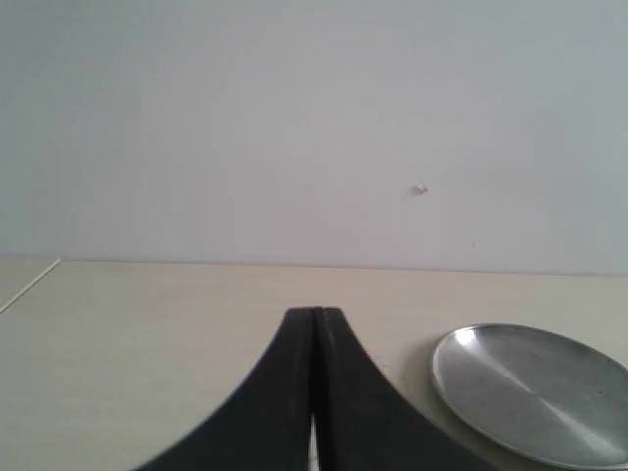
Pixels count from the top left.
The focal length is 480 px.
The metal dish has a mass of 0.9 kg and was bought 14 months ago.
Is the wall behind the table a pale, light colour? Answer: Yes, the wall is a pale, light colour.
Quick one: depth of the plate at (535, 392)? Give it in inches. Answer: 18.0
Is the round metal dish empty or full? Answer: Empty
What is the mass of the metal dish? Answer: The metal dish has a mass of 0.9 kg.
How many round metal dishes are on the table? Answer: Just one
I need the actual distance from the plate at (535, 392) to the spot at pixel (425, 242), not the on-screen one. Give it in inches. Answer: 10.7
